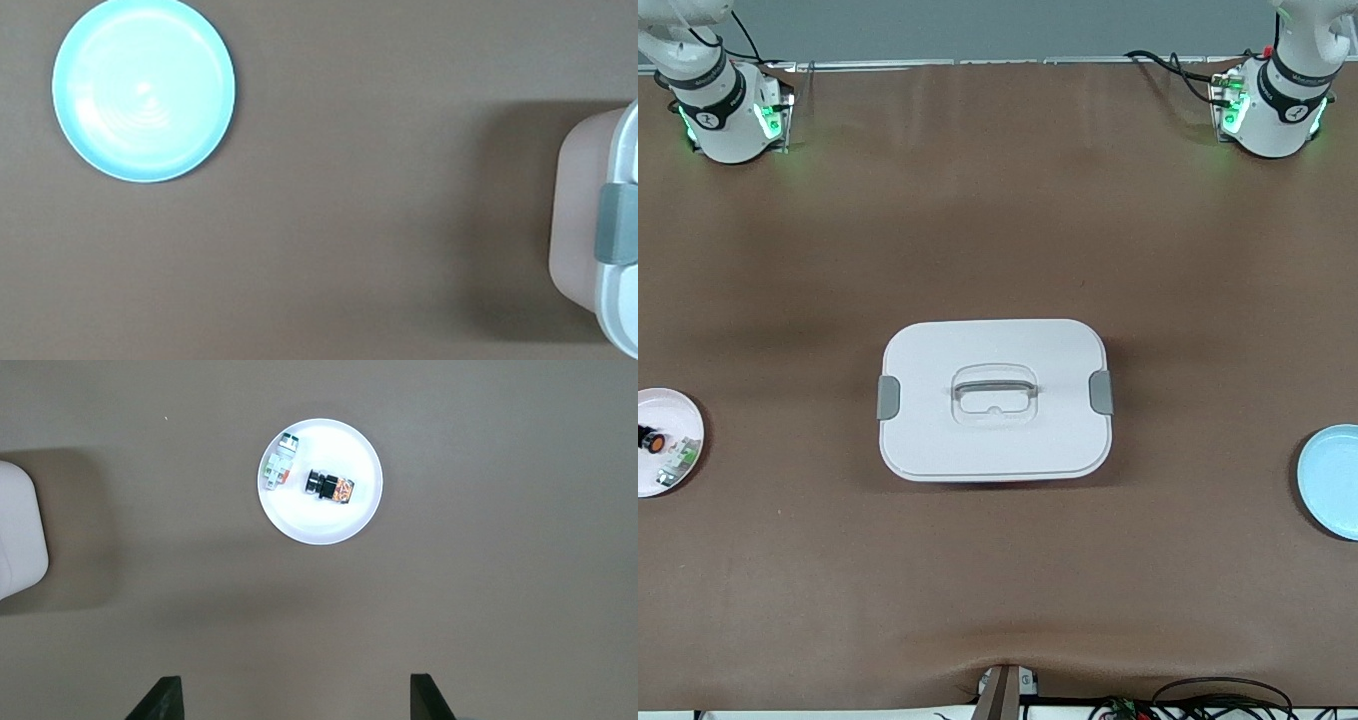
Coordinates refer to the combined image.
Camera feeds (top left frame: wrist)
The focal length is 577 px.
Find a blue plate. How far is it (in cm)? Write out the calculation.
Location: (144, 90)
Edges: (53, 75), (234, 101)
Apparent span = sqrt((234 - 53)^2 + (101 - 75)^2) = 183 px
Actual span ≈ 18.5 cm
Distance from the camera = focal length * actual span / apparent span = 577 * 18.5 / 183 = 58.3 cm
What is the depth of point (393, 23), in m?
0.581
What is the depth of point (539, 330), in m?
0.626
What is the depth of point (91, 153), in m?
0.594
